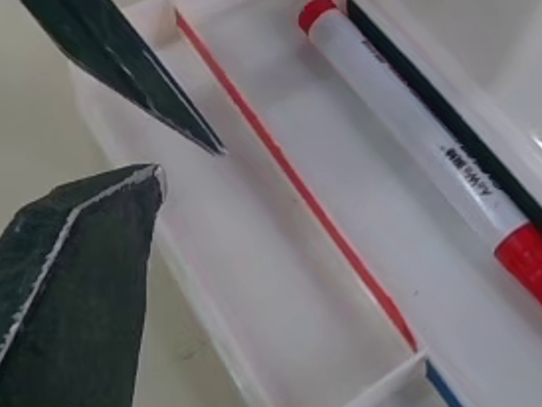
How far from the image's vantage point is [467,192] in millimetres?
204

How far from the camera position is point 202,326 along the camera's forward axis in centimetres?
20.3

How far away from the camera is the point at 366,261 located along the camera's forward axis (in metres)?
0.208

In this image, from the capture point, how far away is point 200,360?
199 millimetres

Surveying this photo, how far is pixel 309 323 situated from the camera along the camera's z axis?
202 mm

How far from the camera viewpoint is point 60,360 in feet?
0.243

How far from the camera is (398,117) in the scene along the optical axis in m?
0.217

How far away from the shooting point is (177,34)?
0.811 feet

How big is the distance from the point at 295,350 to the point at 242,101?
77mm

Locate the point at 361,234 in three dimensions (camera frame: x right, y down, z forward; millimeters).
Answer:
(25, 8, 212)

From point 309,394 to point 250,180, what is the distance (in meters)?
0.061

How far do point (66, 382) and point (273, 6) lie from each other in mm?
194

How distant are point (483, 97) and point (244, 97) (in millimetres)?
71

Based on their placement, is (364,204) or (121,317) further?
(364,204)

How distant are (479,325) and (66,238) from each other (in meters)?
0.142

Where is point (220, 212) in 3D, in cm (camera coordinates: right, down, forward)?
(-1.3, 0.2, 21.9)

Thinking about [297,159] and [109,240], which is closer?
[109,240]

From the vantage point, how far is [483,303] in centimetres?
20.0

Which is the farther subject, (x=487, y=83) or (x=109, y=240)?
(x=487, y=83)

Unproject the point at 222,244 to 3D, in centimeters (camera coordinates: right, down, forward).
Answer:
(-1.2, 1.0, 21.4)

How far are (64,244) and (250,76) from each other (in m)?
0.168
